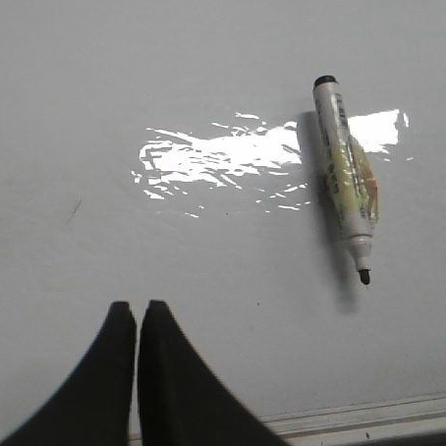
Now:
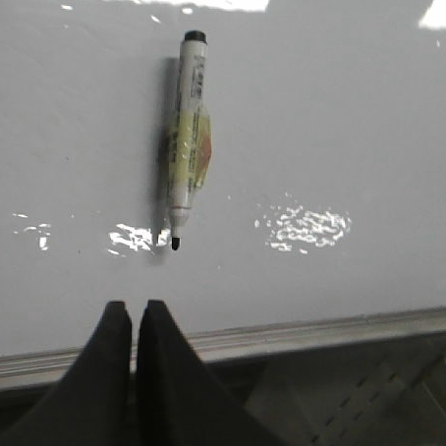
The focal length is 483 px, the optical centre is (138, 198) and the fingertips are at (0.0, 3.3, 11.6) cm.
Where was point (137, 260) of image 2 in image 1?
[324, 309]
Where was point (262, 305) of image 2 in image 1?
out of view
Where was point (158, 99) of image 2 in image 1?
[306, 149]
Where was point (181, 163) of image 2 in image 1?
[345, 190]
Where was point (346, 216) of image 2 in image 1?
out of view
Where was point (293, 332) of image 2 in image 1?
out of view
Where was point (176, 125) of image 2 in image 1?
[330, 159]
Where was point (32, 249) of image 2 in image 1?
[210, 304]
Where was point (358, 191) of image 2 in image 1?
out of view
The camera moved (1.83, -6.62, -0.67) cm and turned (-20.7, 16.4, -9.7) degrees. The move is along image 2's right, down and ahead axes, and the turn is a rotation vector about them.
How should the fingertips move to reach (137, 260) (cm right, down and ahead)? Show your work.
In image 1: (324, 309)
Lens distortion: small
With the camera's turn undone = (324, 309) rotated by (20.7, -16.4, 9.7) degrees = (169, 147)
Disparity in y = 147 - 260 = -113 px
Pixels from centre = 147 - 198 = -51 px
Depth = (focal length * move down - pixels from centre * move ahead) / disparity = (483 * (-6.62) - (-51) * (-0.67)) / (-113) = (-3197.46 - 34.17) / (-113) = -3231.63 / (-113) = 28.6 cm
Right of the camera = (x - centre x) * depth / focal length = (137 - 138) * 28.6 / 483 = -0.1 cm
Down from the camera = (y - centre y) * depth / focal length = (260 - 198) * 28.6 / 483 = 3.7 cm
Offset = (right, down, depth) - fingertips = (-0.1, 3.7, 28.6) - (0.0, 3.3, 11.6) = (-0.1, 0.4, 17.0) cm
Would the fingertips close on that exact spot? no
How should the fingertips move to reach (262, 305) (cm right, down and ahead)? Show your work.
In image 1: out of view, so can't triangulate
Depth by eye ~ 29.7 cm
Right of the camera = (x - centre x) * depth / focal length = (262 - 138) * 29.7 / 483 = 7.6 cm
Down from the camera = (y - centre y) * depth / focal length = (305 - 198) * 29.7 / 483 = 6.6 cm
Offset = (right, down, depth) - fingertips = (7.6, 6.6, 29.7) - (0.0, 3.3, 11.6) = (7.6, 3.3, 18.1) cm
Would the fingertips close on that exact spot? no
